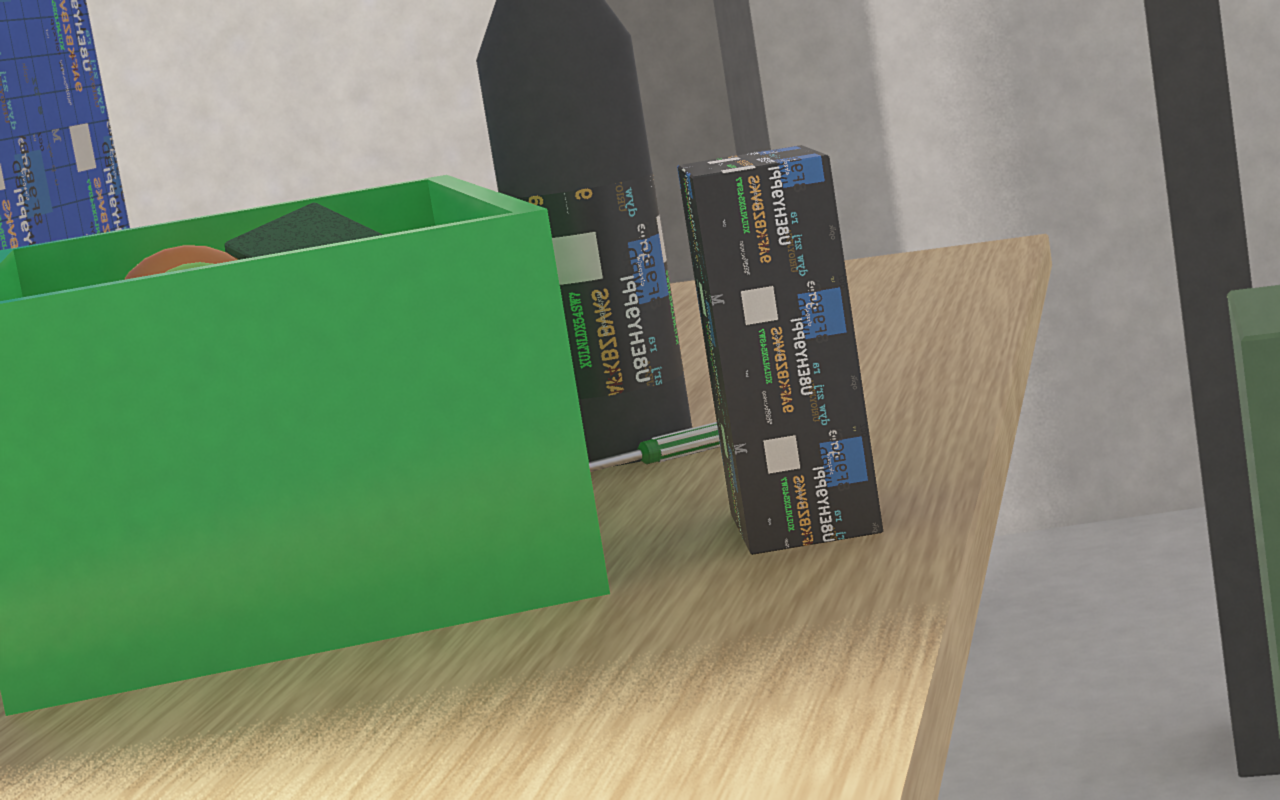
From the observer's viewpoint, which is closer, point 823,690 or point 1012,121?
point 823,690

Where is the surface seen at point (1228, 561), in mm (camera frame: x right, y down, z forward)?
(773, 212, 3119)

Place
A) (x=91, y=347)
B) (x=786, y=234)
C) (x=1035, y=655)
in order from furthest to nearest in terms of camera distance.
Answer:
(x=1035, y=655) > (x=786, y=234) > (x=91, y=347)

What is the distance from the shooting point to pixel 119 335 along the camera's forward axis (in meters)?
0.981

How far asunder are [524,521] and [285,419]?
0.112 meters

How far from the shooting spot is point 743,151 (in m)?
3.934

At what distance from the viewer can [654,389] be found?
1326mm

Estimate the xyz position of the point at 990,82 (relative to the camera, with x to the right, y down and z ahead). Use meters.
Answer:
(0.670, -0.607, 4.543)

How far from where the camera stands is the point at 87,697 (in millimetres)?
998

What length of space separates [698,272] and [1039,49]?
355.9 cm

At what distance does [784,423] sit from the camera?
3.465 ft

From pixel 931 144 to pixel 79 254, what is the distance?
3.379m

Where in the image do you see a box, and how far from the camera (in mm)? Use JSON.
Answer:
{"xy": [781, 347], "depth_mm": 1051}

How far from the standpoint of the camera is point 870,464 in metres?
1.061

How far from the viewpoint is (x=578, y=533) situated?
1.029m

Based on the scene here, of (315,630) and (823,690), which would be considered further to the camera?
(315,630)

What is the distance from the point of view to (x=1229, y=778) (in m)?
3.179

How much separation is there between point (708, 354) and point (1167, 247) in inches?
141.83
